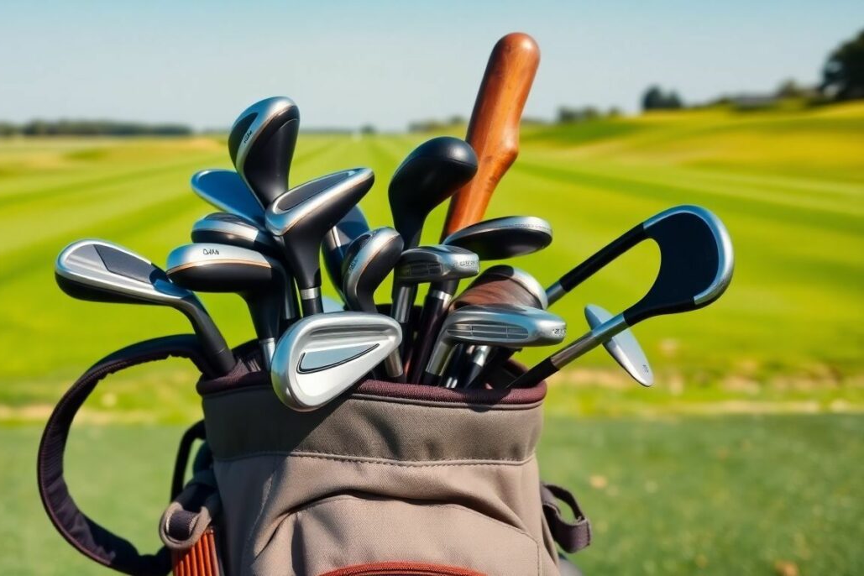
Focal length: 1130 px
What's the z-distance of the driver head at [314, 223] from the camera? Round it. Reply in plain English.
The camera is separated from the driver head at [314, 223] by 31 inches.
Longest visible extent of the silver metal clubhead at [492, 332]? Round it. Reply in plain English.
The length of the silver metal clubhead at [492, 332] is about 4 inches.
